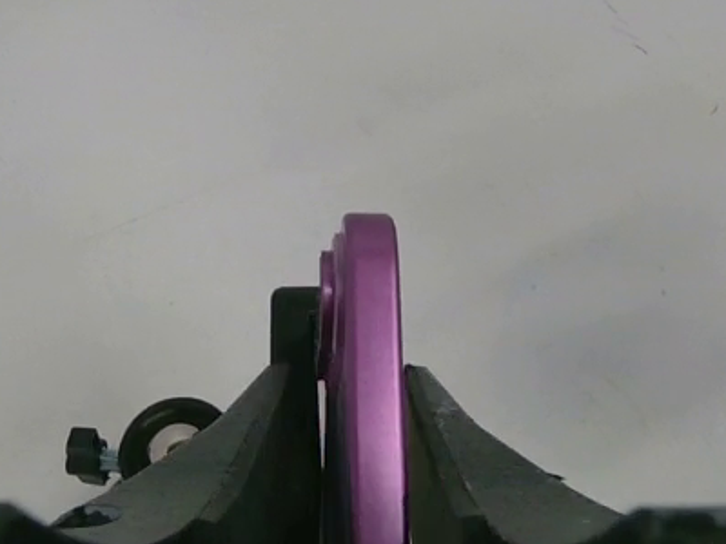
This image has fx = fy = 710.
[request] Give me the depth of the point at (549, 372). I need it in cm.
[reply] Roughly 37.3 cm.
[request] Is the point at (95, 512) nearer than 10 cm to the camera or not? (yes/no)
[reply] Yes.
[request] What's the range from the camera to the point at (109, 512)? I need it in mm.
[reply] Roughly 74 mm.
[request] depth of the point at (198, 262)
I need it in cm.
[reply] Roughly 38.2 cm.
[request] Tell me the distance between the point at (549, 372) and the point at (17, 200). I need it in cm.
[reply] Roughly 30.3 cm.
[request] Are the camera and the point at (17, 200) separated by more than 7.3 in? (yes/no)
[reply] Yes.
